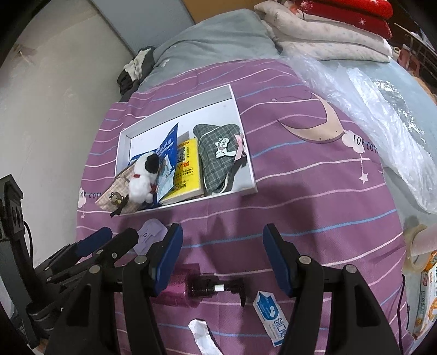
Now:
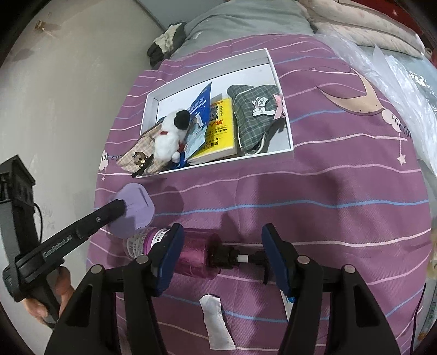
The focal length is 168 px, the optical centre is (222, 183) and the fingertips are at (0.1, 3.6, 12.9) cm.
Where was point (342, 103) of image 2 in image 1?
[303, 134]
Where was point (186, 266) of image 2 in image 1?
[171, 298]
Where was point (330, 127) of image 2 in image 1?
[291, 159]
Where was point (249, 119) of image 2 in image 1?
[212, 161]
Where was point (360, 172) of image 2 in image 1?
[321, 200]
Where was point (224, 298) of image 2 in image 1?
[209, 321]
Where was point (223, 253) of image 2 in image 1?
[201, 284]
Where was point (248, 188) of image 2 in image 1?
[217, 224]
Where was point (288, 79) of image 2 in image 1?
[250, 114]
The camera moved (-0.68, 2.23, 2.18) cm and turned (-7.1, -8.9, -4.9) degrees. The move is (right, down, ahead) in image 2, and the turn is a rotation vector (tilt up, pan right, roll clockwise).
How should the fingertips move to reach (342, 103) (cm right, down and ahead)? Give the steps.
In image 1: (303, 134)
Lens distortion: too large to triangulate
Depth by eye ≈ 16.4 cm
Right of the camera ≈ 16.3 cm
Down from the camera ≈ -10.8 cm
Offset = (right, down, depth) − fingertips = (16.3, -10.8, 16.4) − (0.1, 3.6, 12.9) = (16.2, -14.4, 3.5) cm
Between the fingers? no
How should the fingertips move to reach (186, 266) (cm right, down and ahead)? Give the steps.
In image 1: (171, 298)
Lens distortion: too large to triangulate
Depth by eye ≈ 16.1 cm
Right of the camera ≈ -3.9 cm
Down from the camera ≈ 8.9 cm
Offset = (right, down, depth) − fingertips = (-3.9, 8.9, 16.1) − (0.1, 3.6, 12.9) = (-4.0, 5.3, 3.2) cm
Between the fingers? no
